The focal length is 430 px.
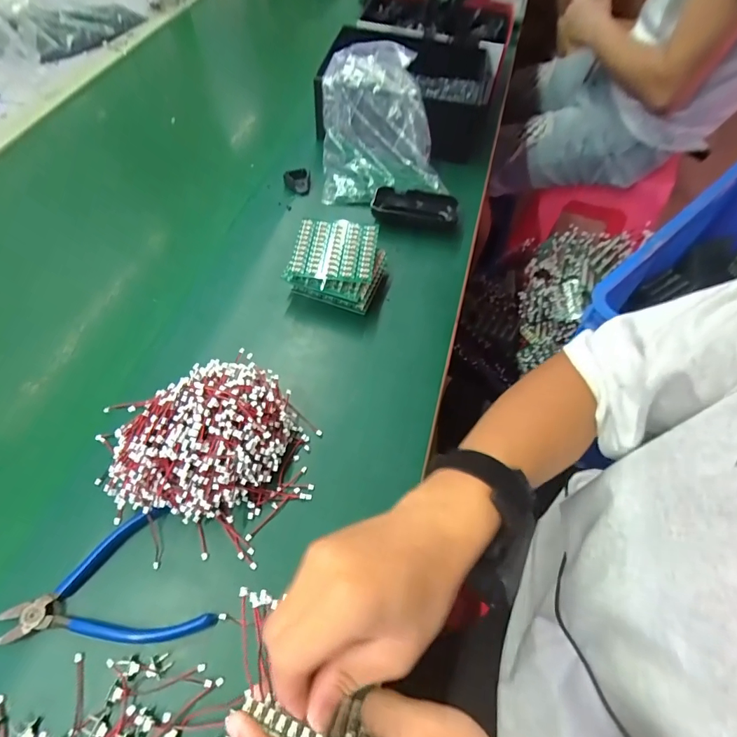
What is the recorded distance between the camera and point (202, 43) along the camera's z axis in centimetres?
102.1

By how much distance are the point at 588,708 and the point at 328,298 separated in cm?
44.2

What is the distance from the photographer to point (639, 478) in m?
0.30

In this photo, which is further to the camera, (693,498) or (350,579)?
(693,498)

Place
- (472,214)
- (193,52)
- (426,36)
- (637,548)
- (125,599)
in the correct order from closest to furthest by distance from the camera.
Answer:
1. (637,548)
2. (125,599)
3. (472,214)
4. (426,36)
5. (193,52)

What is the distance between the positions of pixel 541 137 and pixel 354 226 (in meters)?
0.86

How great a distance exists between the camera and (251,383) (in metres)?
0.37

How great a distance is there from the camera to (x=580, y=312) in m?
0.88

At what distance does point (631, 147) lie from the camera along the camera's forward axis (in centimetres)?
107.5

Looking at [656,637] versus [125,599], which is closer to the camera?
[656,637]

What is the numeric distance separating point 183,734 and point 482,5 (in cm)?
109.4

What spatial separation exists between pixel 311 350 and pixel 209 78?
1005 mm

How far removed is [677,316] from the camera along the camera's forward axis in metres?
0.30

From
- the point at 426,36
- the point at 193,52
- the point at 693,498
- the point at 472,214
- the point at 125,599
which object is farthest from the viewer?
the point at 193,52

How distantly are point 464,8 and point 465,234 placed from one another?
545mm

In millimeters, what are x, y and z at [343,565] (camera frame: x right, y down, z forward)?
(-12, 96, 210)

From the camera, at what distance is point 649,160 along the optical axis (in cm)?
111.6

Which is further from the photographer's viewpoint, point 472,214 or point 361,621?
point 472,214

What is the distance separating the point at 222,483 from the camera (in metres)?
0.34

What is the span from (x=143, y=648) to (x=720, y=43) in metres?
1.30

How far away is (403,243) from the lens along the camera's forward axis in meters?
0.55

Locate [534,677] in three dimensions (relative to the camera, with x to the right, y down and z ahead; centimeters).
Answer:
(15.6, 29.1, 40.9)

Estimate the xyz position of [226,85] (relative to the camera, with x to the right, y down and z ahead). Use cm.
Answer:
(-36.4, -72.6, 111.2)
